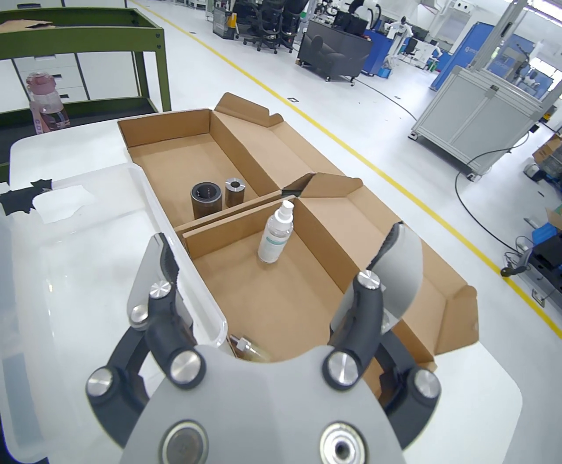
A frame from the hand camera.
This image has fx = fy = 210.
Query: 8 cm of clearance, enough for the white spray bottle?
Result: yes
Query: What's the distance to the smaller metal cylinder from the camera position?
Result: approximately 39.9 cm
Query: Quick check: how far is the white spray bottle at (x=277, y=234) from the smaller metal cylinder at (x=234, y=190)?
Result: approximately 14.3 cm
